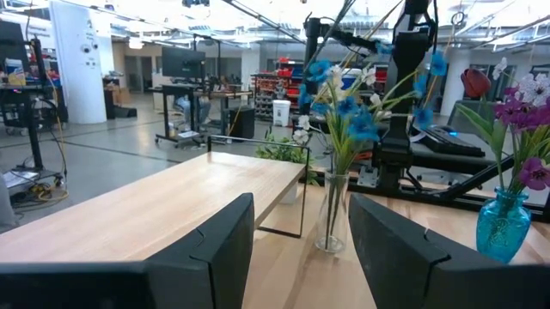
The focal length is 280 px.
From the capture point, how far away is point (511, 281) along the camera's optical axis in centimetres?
4.1

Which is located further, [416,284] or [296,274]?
[296,274]

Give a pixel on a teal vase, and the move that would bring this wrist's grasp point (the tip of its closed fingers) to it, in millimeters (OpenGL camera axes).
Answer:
(503,225), offset (378, -99, -364)

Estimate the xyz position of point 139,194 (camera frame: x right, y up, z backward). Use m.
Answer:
(-0.169, -0.046, -0.340)

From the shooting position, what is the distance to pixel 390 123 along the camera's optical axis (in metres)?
0.707

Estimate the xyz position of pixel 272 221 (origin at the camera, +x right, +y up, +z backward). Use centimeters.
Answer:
(-0.9, -13.1, -56.9)

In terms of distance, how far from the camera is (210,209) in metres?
0.311

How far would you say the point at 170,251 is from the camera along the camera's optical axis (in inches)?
2.45

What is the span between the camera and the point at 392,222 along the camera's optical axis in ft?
0.256

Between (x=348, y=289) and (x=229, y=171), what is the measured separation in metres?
0.247

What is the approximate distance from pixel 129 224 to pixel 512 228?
22.86 inches

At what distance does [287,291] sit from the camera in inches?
15.46

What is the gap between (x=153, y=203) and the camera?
1.041 feet

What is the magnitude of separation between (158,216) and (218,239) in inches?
9.92

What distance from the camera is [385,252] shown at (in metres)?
0.077

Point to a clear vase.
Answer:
(331, 215)

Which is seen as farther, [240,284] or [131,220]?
[131,220]

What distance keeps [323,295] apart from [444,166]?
3.251 feet

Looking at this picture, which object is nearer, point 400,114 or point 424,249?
point 424,249
